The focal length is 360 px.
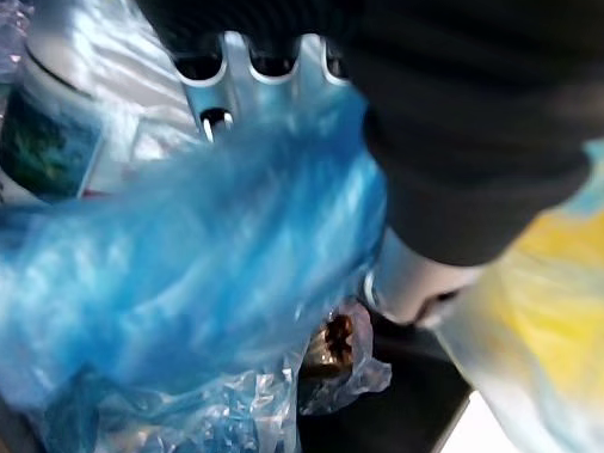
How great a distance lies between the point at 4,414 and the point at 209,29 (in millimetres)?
163

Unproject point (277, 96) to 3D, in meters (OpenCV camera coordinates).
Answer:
(-0.008, -0.045, 0.125)

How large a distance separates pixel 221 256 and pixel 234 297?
13 mm

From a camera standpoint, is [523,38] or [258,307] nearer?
[523,38]

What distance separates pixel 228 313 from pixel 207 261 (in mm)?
18

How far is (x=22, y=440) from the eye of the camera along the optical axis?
5.61 inches

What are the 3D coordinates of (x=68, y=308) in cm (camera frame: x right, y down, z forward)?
(-7.2, 2.6, 11.6)

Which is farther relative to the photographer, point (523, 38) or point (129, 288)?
point (129, 288)

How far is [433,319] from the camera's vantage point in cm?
10.5

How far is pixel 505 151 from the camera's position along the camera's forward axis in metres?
0.051

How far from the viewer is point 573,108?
4.4cm

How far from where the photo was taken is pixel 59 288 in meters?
0.116

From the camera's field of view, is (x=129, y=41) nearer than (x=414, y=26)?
No

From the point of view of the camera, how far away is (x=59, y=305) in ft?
0.380

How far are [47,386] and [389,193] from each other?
0.128 m

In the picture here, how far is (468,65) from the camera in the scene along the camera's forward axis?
1.67 inches

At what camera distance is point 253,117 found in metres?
0.125

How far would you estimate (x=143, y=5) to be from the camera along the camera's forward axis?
62 millimetres

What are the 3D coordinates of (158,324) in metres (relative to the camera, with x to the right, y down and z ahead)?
(-0.045, 0.031, 0.115)

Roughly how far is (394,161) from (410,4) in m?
0.027

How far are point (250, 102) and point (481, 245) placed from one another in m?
0.090
